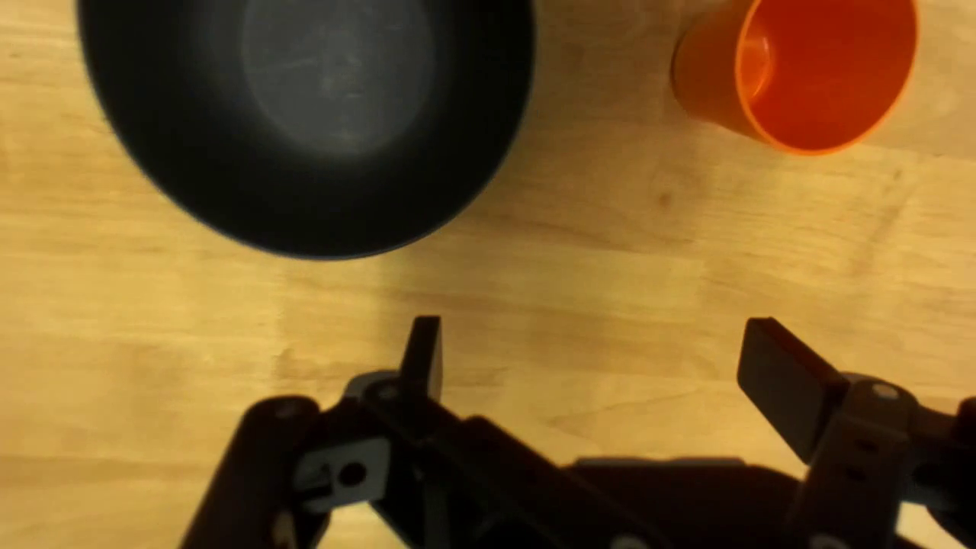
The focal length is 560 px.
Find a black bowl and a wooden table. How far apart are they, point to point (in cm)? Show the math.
Black bowl: pixel (319, 122), depth: about 28.2 cm
Wooden table: pixel (114, 342), depth: about 30.8 cm
Difference across the image: about 16.6 cm
Depth difference = 30.8 - 28.2 = 2.6 cm
Straight-line distance = sqrt(difference across the image^2 + depth difference^2) = sqrt(16.6^2 + 2.6^2) = 16.8 cm
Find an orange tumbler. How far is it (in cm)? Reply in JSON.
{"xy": [808, 77], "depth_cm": 27.6}
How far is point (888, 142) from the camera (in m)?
0.321
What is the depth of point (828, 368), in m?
0.129
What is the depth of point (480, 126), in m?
0.259
